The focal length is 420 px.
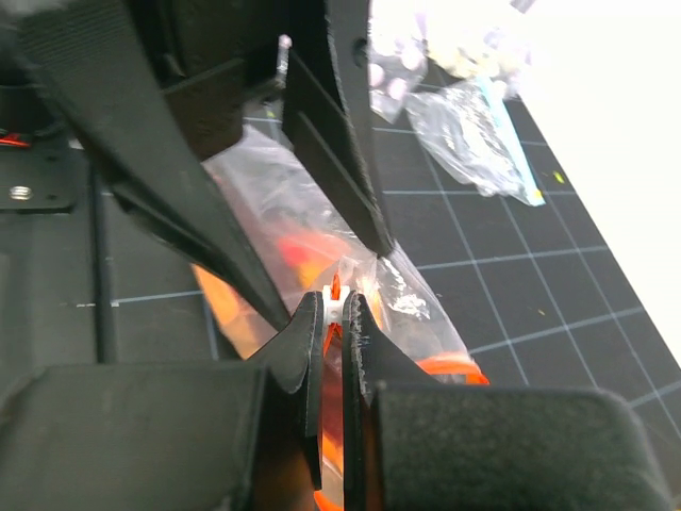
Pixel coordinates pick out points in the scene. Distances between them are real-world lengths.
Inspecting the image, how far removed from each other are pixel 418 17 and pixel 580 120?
32.8 cm

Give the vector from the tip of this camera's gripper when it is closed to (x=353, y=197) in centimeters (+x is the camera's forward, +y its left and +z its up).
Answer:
(1.5, -0.7, 4.1)

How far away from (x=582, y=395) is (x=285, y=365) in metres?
0.059

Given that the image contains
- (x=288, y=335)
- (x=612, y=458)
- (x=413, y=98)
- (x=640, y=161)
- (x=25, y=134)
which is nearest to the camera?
(x=612, y=458)

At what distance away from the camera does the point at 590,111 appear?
2.248ft

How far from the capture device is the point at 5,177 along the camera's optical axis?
0.331 m

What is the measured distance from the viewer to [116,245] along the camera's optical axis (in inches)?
13.86

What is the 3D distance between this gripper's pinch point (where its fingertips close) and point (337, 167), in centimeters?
5.3

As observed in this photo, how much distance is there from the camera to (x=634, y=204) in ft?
2.086

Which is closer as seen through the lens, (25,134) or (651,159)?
(25,134)

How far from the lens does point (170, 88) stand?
0.130 meters

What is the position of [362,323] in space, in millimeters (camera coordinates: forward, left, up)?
(110, -5, -18)

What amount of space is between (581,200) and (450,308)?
385mm

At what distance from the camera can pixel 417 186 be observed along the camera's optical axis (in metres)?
0.540

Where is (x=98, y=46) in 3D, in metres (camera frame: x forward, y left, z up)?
(0.088, 0.052, 0.045)

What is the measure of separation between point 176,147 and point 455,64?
2.247 ft

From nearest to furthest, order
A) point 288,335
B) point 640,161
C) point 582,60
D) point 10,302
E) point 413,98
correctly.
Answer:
1. point 288,335
2. point 10,302
3. point 413,98
4. point 640,161
5. point 582,60

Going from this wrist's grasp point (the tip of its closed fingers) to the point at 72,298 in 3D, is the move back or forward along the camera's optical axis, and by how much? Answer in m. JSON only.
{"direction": "forward", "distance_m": 0.169}

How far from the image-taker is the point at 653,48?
0.602 meters

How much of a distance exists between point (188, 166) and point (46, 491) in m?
0.100

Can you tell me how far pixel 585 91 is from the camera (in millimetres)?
690

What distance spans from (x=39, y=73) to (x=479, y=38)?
0.798 metres

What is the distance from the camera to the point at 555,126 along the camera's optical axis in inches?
29.13

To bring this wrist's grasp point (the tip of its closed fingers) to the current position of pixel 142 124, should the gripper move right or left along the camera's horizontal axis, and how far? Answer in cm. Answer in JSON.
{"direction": "left", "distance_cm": 4.8}

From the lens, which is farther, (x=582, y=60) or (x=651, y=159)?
(x=582, y=60)

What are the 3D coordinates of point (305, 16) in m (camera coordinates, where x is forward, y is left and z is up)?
(0.129, 0.011, 0.075)

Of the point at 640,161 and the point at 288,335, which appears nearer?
the point at 288,335
